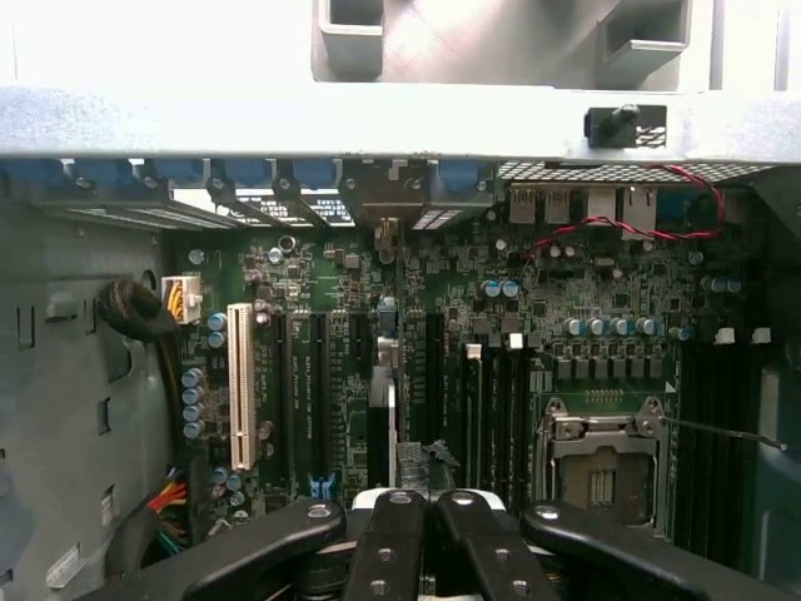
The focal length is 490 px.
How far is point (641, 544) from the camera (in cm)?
8.9
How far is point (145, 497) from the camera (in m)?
0.23
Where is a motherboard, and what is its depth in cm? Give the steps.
Position in the image: (479, 344)
Endpoints: (181, 352), (681, 364)
Size in pixels = √((681 - 181)² + (364 - 352)²) = 500 px
Actual size ≈ 27.4 cm
Depth = focal length · actual size / size in pixels = 490 · 27.4 / 500 = 26.9 cm
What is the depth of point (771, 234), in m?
0.27
